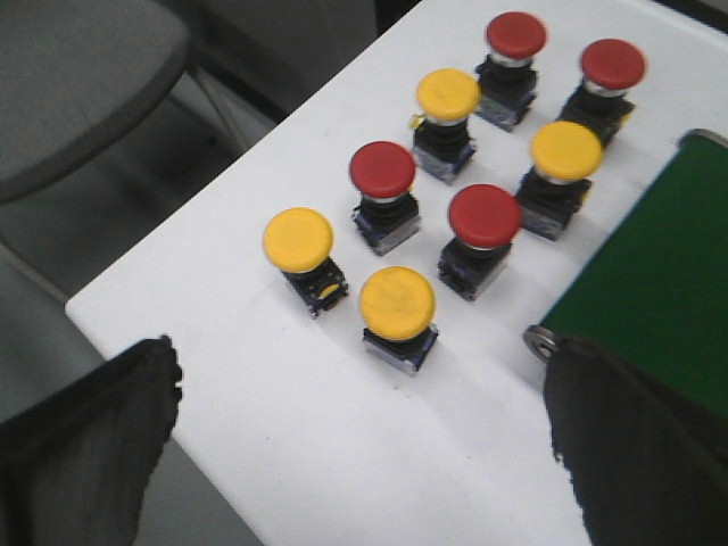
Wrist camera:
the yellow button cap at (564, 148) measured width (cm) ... 3.7
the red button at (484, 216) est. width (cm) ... 3.7
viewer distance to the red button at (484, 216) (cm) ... 29.2
